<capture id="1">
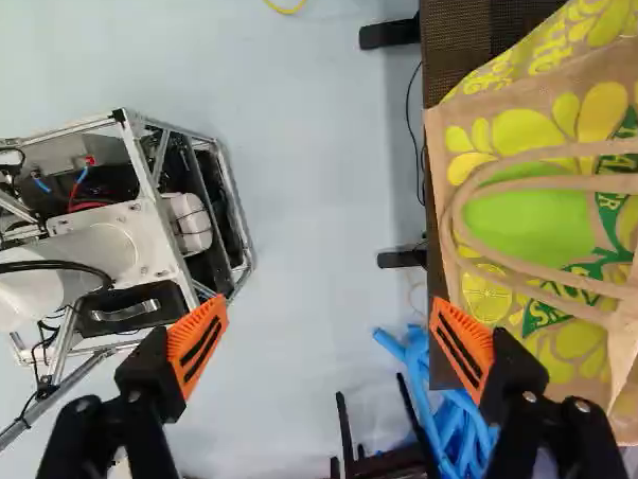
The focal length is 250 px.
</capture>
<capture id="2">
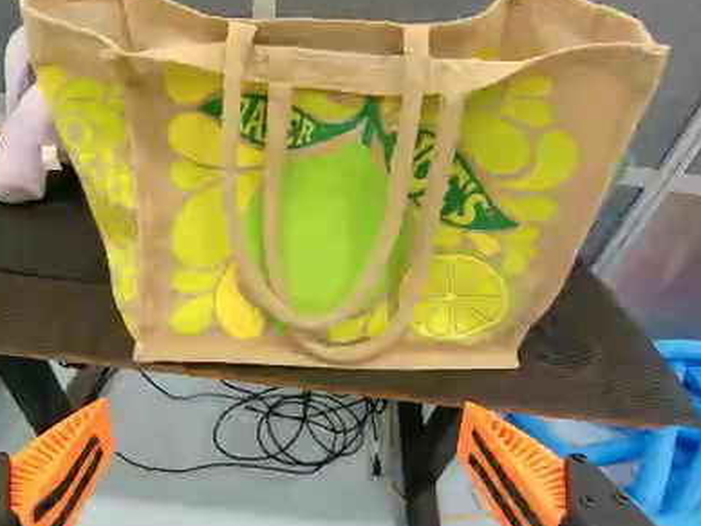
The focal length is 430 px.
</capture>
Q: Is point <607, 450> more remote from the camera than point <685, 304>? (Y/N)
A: N
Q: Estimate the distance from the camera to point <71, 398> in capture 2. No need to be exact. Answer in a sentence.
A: Point <71, 398> in capture 2 lies at roughly 91 centimetres from the camera.
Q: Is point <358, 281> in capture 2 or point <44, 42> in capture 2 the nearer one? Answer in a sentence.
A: Checking point <358, 281> in capture 2 against point <44, 42> in capture 2, the one with less depth is point <44, 42> in capture 2.
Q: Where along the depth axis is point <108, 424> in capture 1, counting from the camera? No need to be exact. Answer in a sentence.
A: The distance from the camera to point <108, 424> in capture 1 is 10 centimetres.
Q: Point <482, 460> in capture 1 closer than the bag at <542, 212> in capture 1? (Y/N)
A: N
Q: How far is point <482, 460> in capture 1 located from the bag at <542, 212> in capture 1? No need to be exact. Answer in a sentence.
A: The 3D distance between point <482, 460> in capture 1 and the bag at <542, 212> in capture 1 comes to 166 centimetres.
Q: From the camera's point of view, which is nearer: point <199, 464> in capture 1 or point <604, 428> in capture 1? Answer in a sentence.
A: Looking at point <199, 464> in capture 1 and point <604, 428> in capture 1, what sits nearer the lens is point <604, 428> in capture 1.
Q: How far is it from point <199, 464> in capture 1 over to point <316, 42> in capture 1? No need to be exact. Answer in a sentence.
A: The estimated distance from point <316, 42> in capture 1 to point <199, 464> in capture 1 is 220 centimetres.
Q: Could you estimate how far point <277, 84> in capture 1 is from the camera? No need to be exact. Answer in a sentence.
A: In camera coordinates, point <277, 84> in capture 1 has a depth of 94 centimetres.
